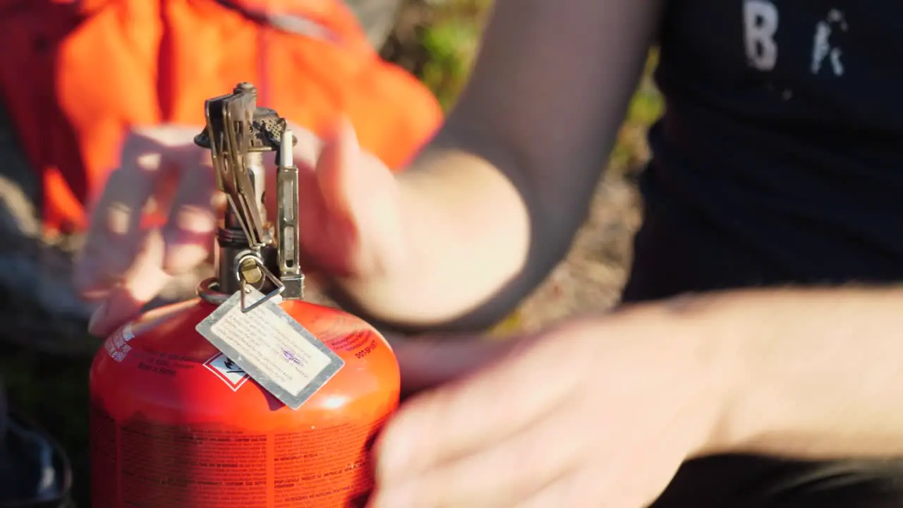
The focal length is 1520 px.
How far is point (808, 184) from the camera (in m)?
0.68
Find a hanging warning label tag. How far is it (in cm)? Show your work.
Location: (271, 347)
Opposite edges: (213, 311), (325, 383)
Size in pixels = sqrt((325 - 213)^2 + (383 - 311)^2) = 133 px
Real size ≈ 4.6 cm
Distance from the camera = focal length * real size / size in pixels = 1520 * 4.6 / 133 = 52.6 cm
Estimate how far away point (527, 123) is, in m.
0.73
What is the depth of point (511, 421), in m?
0.51
